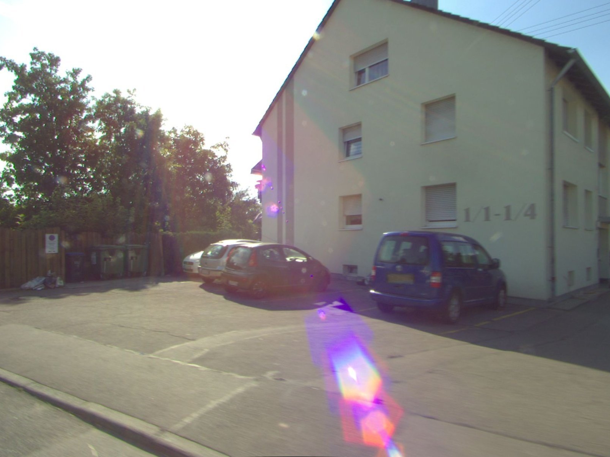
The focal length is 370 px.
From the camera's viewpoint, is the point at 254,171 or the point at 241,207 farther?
the point at 241,207

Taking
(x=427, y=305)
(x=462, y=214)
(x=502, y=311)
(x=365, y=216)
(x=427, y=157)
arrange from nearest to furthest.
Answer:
(x=427, y=305)
(x=502, y=311)
(x=462, y=214)
(x=427, y=157)
(x=365, y=216)

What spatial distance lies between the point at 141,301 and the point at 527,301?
33.4 ft

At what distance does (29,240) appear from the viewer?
1137cm

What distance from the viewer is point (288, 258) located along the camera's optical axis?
12522 millimetres

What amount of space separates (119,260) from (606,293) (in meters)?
17.8

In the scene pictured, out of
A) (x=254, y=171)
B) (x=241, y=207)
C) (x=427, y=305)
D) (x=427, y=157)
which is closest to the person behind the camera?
(x=427, y=305)

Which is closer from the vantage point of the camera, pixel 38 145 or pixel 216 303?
pixel 216 303

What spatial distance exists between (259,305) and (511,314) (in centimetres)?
619

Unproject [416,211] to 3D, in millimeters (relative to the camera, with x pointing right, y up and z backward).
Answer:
(3736, 547, -12724)

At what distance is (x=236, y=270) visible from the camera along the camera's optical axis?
10.5m

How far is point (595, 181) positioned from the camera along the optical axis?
14.2 metres

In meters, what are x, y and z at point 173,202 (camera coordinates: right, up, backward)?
(-8.96, 1.72, -25.19)

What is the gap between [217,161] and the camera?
29.6m

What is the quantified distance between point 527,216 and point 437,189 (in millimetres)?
2851

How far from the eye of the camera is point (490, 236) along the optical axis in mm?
11010

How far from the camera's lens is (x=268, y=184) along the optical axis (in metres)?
18.6

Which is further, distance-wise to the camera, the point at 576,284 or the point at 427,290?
the point at 576,284

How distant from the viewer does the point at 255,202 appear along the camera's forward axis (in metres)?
31.2

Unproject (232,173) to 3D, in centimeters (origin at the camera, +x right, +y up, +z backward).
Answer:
(-632, 455, -3227)

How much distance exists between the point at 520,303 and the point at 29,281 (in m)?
14.5

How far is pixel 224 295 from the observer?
10.9 m

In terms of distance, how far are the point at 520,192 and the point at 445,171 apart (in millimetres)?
2267
